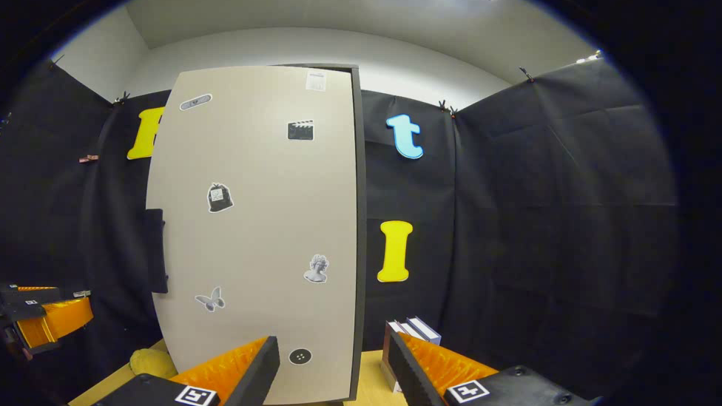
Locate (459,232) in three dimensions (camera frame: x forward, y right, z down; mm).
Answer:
(1131, 503, 156)

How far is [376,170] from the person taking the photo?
1.099 m

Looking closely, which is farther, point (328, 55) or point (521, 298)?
point (328, 55)

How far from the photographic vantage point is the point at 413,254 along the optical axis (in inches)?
42.93

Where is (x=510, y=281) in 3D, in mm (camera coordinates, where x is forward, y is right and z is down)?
(801, 642, 337)

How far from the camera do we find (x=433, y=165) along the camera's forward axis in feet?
3.889

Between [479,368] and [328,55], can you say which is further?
[328,55]

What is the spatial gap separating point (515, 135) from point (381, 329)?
1.199 metres

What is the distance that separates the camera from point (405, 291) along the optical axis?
1.056 m

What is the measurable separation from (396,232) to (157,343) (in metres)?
1.199

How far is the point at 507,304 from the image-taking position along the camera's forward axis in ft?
2.540

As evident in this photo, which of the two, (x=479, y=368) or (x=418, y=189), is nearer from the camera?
(x=479, y=368)

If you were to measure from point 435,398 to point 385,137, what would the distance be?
3.829 ft

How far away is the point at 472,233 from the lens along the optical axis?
1061 mm

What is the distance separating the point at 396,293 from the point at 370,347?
1.135 feet

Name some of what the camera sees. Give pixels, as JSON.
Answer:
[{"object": "cabinet door", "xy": [259, 233]}]

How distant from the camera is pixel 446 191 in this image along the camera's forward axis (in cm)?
118.1

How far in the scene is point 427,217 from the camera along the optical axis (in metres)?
1.133
